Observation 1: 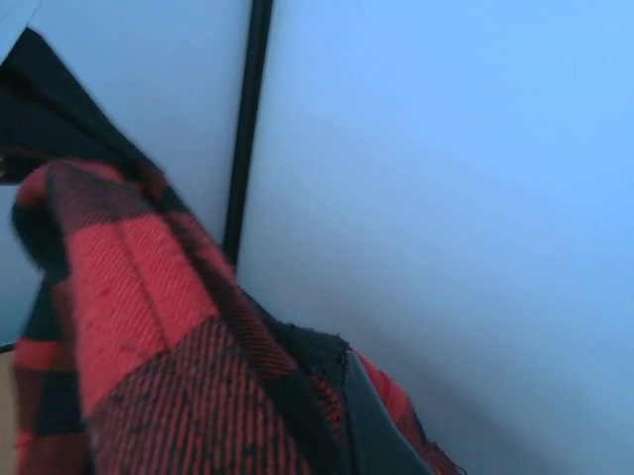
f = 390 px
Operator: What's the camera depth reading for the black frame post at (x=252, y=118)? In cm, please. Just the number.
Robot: 75.2
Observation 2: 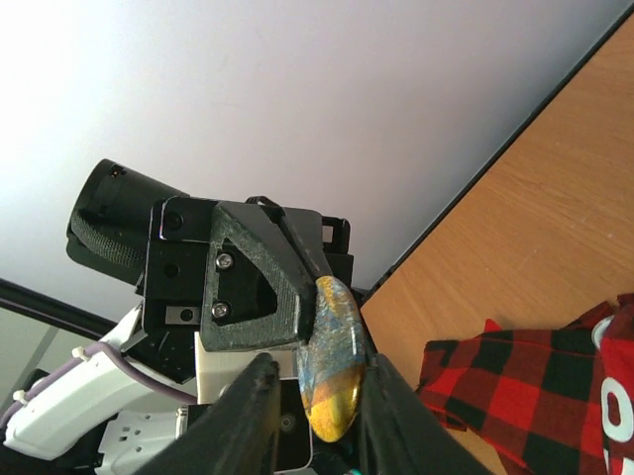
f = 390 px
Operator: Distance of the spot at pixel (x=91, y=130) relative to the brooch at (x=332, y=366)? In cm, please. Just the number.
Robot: 56.2
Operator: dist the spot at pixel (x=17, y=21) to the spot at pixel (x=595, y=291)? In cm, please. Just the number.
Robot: 70.5
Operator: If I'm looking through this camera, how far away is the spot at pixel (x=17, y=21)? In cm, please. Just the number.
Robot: 45.9
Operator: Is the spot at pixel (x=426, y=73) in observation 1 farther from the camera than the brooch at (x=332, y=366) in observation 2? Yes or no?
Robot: yes
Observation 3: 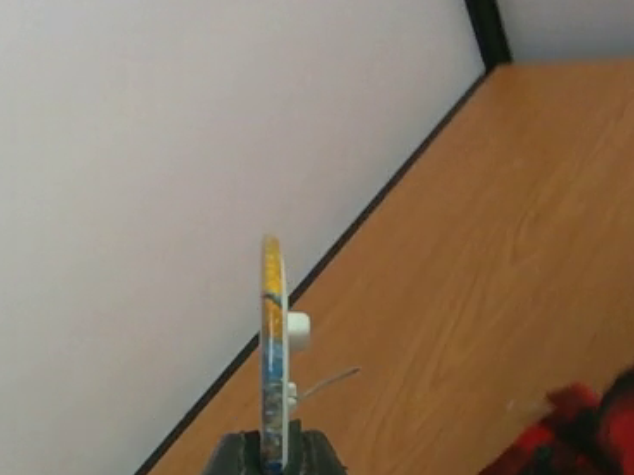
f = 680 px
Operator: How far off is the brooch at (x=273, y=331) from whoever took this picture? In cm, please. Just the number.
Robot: 8.0
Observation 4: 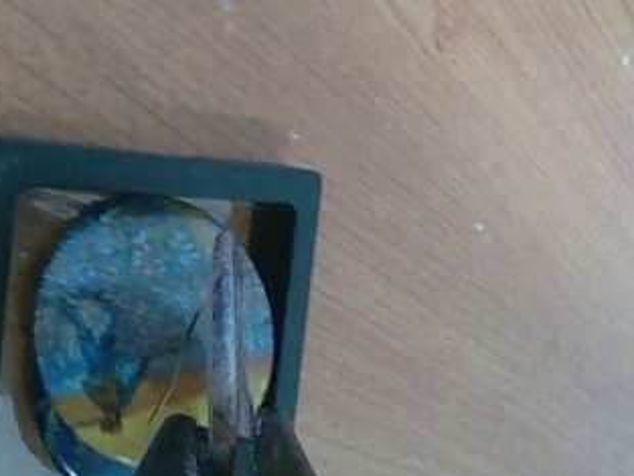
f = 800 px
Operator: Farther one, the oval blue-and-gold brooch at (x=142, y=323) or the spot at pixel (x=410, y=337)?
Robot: spot at pixel (x=410, y=337)
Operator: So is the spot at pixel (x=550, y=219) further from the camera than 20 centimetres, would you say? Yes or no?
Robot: yes
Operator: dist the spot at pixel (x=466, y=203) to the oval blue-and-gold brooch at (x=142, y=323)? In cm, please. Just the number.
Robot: 10.8
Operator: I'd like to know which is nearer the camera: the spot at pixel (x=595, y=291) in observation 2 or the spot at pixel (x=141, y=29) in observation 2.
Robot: spot at pixel (x=595, y=291) in observation 2
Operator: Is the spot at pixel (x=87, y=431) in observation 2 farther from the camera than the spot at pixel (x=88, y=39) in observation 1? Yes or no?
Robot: no
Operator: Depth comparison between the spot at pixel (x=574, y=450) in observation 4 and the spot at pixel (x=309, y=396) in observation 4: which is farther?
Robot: spot at pixel (x=574, y=450) in observation 4
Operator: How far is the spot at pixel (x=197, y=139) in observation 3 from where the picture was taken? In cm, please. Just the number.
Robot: 62.3
